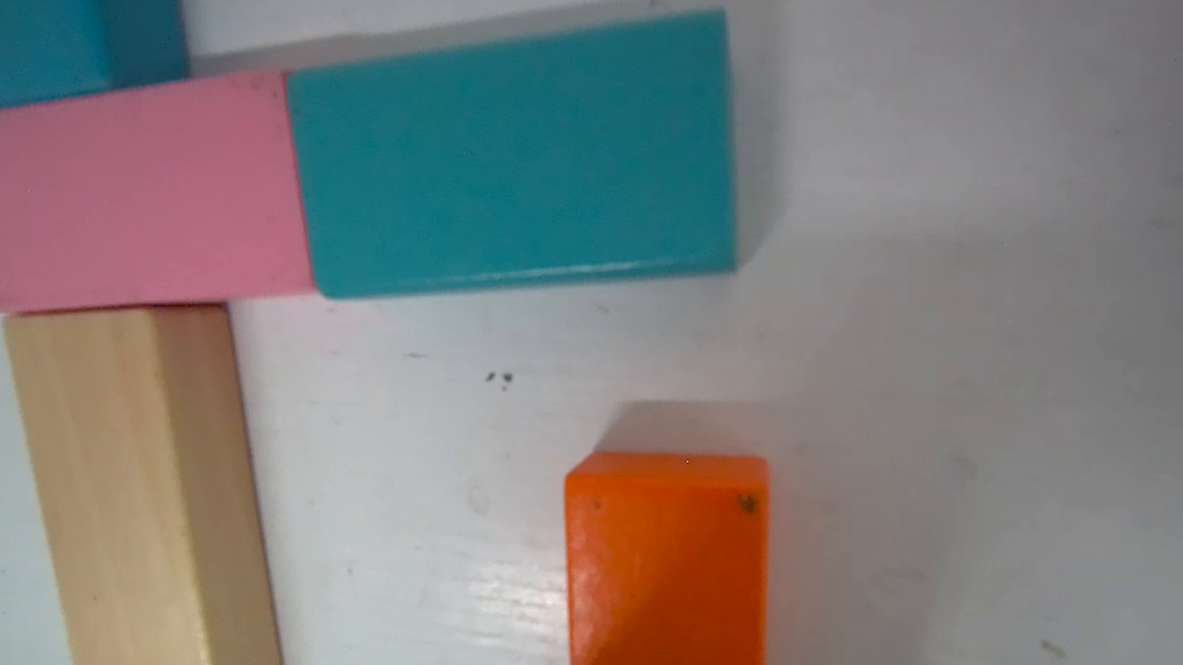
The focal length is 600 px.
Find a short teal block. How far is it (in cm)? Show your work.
Position in the image: (513, 160)
Edge pixels: (303, 197), (731, 139)
Size in pixels = sqrt((731 - 303)**2 + (197 - 139)**2) = 432 px
Physical size ~ 6.0 cm
Depth = focal length * physical size / size in pixels = 600 * 6.0 / 432 = 8.3 cm
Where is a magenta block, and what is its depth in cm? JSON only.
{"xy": [129, 194], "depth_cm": 8.8}
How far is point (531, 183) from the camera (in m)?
0.079
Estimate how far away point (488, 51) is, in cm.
7.7
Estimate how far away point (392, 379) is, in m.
0.101
